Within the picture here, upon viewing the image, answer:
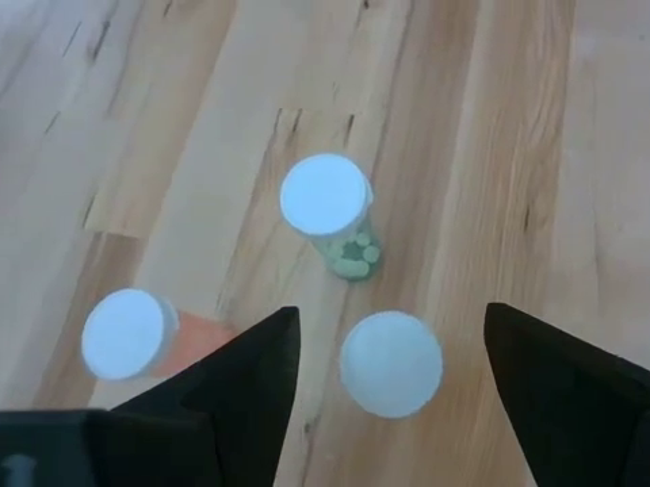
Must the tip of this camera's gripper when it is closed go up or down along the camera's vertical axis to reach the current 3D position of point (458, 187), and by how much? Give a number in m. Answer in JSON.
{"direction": "up", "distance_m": 0.044}

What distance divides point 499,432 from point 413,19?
19.5 cm

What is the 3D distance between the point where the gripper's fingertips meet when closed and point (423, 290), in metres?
0.070

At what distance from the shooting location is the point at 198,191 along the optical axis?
0.704 ft

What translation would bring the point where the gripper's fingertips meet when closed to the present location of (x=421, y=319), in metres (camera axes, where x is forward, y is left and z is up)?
(0.063, -0.022, -0.010)

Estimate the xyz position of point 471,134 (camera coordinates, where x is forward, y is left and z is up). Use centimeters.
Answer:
(19.2, -6.6, 4.9)

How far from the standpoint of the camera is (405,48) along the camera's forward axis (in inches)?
8.49

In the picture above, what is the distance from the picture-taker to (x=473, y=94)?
199 millimetres

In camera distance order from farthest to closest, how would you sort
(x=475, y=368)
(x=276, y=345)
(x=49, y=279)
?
(x=49, y=279), (x=475, y=368), (x=276, y=345)

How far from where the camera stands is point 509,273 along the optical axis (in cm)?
16.9

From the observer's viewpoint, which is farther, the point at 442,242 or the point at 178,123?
the point at 178,123

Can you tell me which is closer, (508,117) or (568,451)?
(568,451)

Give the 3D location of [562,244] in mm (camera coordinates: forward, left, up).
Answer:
(168, -94, 0)

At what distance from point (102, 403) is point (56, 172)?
0.412 ft

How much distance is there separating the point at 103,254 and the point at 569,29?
245mm

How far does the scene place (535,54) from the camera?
0.199 meters

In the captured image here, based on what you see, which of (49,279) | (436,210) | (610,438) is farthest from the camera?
(49,279)

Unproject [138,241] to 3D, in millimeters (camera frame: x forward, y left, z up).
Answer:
(213, 88, 1)

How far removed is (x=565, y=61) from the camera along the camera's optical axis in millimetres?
194

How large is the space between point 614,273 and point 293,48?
0.606 ft

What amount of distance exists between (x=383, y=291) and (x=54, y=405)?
150 millimetres

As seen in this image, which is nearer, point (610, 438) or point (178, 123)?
point (610, 438)

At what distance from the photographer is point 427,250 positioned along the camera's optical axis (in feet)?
0.590

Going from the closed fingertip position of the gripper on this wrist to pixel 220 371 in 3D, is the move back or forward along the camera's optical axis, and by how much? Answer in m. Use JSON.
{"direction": "back", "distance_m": 0.037}

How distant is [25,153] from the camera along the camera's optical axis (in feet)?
0.812

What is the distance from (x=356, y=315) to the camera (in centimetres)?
17.8

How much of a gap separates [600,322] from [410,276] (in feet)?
0.237
